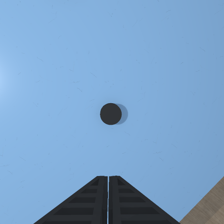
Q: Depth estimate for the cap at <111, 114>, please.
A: The depth is 0.353 m.
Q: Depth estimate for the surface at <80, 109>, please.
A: The depth is 0.362 m.
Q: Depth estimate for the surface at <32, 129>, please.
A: The depth is 0.362 m.
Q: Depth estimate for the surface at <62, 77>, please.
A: The depth is 0.351 m.
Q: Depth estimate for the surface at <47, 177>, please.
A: The depth is 0.379 m.
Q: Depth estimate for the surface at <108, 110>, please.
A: The depth is 0.351 m.
